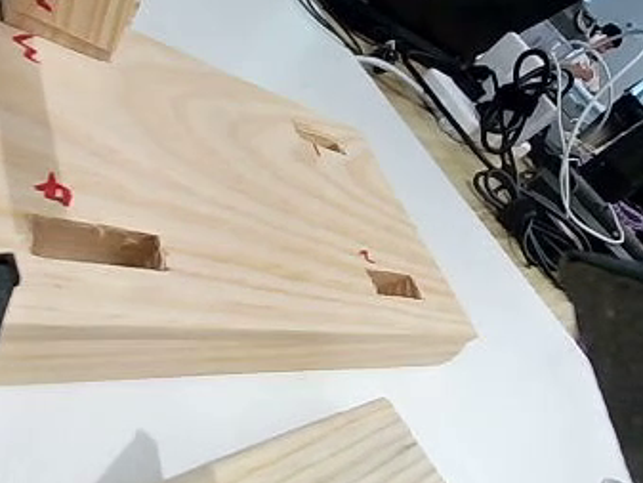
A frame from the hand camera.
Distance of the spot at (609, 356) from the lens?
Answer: ~86 millimeters.
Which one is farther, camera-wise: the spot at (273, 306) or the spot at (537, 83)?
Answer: The spot at (537, 83).
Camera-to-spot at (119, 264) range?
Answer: ~163 millimeters.
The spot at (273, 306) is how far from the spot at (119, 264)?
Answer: ~50 millimeters.
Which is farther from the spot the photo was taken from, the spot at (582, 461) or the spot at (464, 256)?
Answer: The spot at (464, 256).
